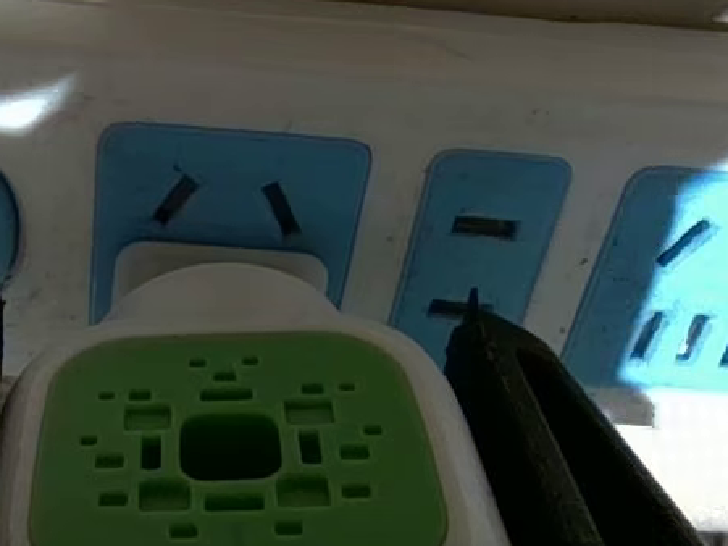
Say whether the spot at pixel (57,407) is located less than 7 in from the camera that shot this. yep
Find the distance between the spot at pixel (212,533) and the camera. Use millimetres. Estimated at 81 mm.
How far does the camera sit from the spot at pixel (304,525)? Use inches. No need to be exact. 3 in or so.
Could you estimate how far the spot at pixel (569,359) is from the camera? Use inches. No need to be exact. I'd say 6 in.
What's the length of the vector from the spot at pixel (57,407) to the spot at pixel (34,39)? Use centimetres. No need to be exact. Approximately 6 cm.
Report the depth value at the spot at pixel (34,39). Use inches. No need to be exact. Roughly 5 in from the viewpoint.
